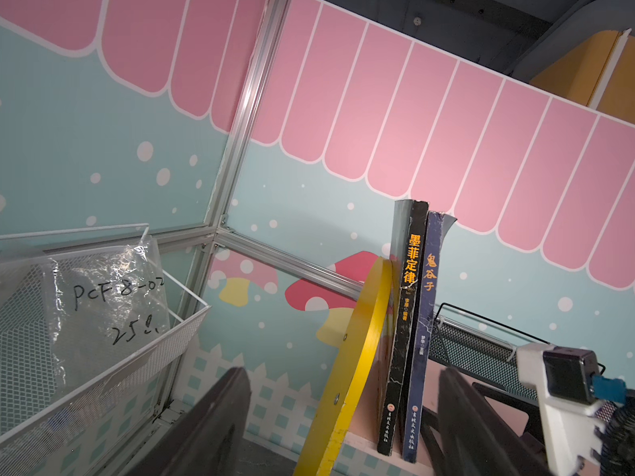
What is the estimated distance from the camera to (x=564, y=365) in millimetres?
189

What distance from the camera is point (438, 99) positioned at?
0.56 metres

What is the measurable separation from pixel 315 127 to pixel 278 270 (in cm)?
32.4

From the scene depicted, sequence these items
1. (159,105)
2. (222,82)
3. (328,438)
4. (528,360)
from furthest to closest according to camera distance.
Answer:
(222,82)
(159,105)
(328,438)
(528,360)

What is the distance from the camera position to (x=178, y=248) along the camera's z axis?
535 millimetres

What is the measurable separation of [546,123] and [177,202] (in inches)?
30.24

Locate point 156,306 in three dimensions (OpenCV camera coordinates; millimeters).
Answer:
(-205, 82, 368)

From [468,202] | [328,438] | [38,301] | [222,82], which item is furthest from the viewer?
[468,202]

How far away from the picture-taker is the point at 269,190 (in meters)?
0.64

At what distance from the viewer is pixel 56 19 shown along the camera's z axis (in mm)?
269

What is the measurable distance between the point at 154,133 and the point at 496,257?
0.69 metres

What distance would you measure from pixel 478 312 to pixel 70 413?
2.218 feet

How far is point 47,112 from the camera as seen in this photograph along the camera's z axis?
0.29 meters

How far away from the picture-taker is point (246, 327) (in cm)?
68.9

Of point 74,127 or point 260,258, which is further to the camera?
point 260,258

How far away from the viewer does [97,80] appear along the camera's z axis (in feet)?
1.05

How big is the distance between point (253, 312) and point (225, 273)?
0.11 m

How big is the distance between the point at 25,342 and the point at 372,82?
63.7cm

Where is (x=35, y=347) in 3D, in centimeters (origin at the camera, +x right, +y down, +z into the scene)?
(-25.9, 9.4, 27.7)

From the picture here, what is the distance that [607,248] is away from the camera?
0.54 m

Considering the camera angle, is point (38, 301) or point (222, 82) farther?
point (222, 82)

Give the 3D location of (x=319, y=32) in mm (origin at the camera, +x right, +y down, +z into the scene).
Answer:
(6, -418, 574)
